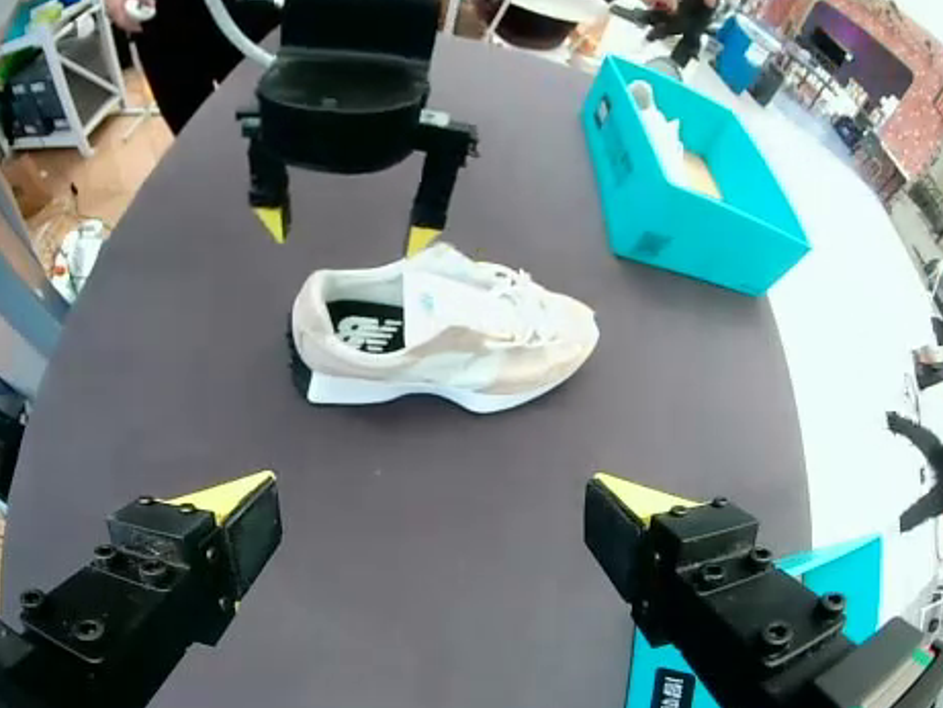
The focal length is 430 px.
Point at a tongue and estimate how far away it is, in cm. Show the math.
Position in the image: (438, 303)
Opposite edges: (403, 307), (512, 307)
Size in pixels = 512 - 403 = 109 px
Actual size ≈ 9.3 cm
Distance = focal length * actual size / size in pixels = 430 * 9.3 / 109 = 36.7 cm
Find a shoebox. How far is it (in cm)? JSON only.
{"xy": [735, 236], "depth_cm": 46.1}
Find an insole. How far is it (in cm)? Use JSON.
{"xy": [371, 328], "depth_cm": 37.4}
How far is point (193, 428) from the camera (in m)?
0.340
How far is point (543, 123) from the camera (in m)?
0.665
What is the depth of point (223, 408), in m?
0.356
